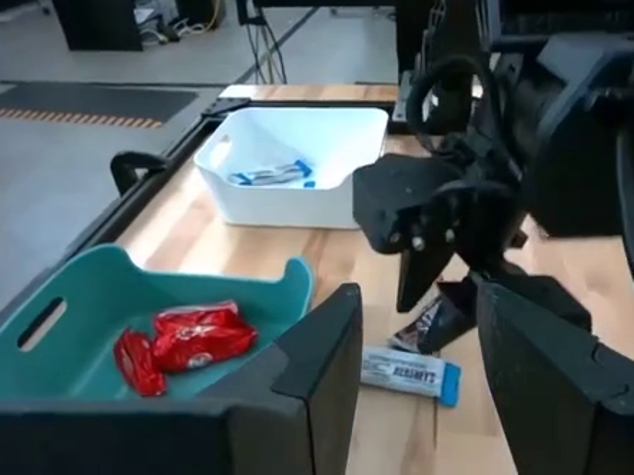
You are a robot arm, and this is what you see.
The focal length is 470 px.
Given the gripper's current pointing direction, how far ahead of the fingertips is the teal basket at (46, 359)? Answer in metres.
0.185
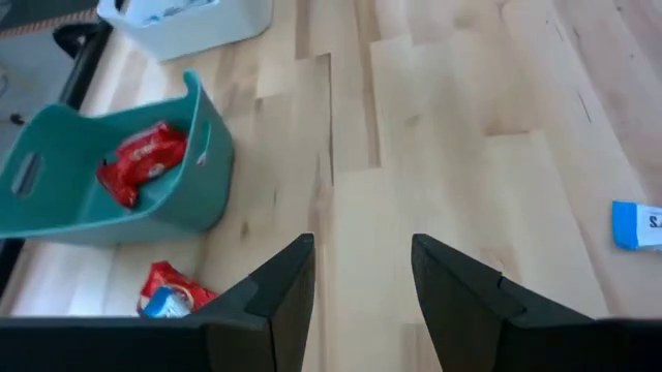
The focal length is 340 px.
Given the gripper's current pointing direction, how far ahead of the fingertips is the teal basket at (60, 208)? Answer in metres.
0.217
